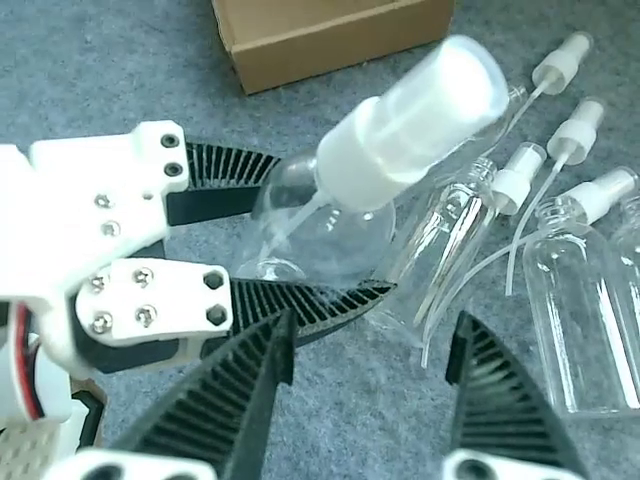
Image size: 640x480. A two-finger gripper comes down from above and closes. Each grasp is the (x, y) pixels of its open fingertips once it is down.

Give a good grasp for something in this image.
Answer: [[544, 117], [608, 154]]

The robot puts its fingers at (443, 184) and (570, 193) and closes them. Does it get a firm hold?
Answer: No

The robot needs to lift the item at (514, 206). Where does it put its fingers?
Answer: [[467, 159], [546, 196]]

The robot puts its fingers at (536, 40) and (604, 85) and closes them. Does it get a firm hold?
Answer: Yes

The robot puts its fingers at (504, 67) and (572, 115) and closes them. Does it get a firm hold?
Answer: No

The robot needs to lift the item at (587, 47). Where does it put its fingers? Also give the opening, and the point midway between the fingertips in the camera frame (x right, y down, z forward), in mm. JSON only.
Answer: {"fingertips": [[534, 51], [590, 87]], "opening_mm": 43, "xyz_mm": [149, -111, 293]}

